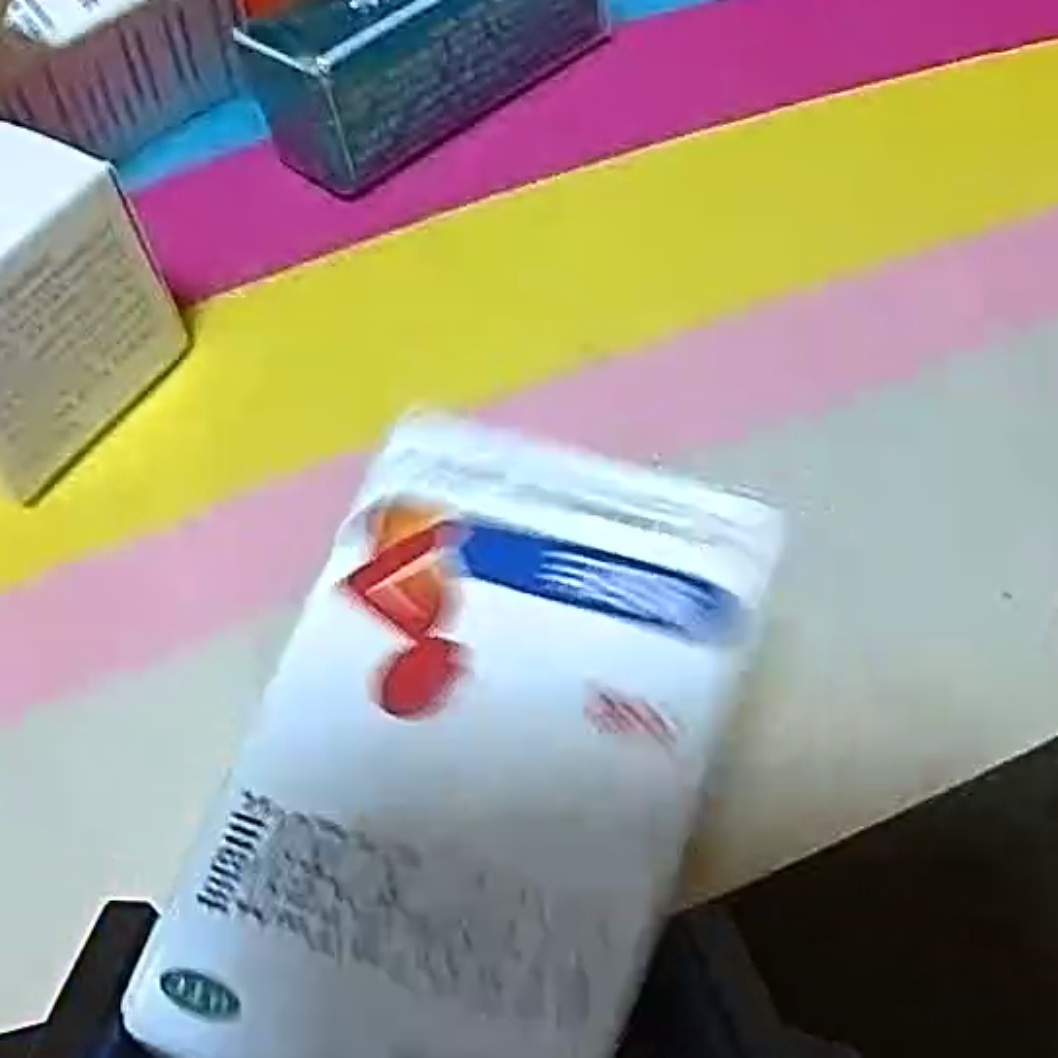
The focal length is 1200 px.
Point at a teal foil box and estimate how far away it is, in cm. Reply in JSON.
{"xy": [428, 47], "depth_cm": 20.3}
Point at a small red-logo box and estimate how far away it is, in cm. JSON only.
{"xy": [117, 0], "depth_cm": 20.3}
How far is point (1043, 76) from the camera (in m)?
0.20
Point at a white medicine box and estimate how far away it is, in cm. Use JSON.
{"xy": [469, 790], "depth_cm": 10.4}
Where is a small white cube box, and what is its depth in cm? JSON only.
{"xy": [0, 300], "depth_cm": 16.7}
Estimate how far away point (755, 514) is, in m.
0.12
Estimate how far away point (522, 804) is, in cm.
10.4
